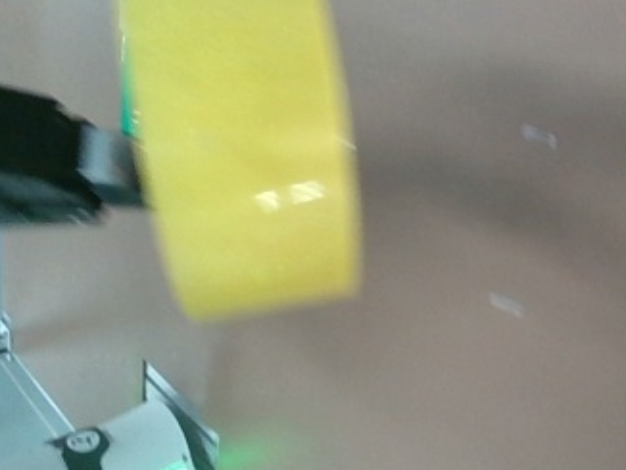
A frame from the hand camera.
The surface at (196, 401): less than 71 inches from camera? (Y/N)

Y.

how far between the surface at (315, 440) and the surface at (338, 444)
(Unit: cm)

About 3.7 centimetres.

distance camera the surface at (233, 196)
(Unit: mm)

Maybe 259 millimetres.

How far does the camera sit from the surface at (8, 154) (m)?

Estimated at 0.329 metres.

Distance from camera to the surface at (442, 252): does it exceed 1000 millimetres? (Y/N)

N.

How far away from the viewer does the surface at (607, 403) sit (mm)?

476 millimetres.

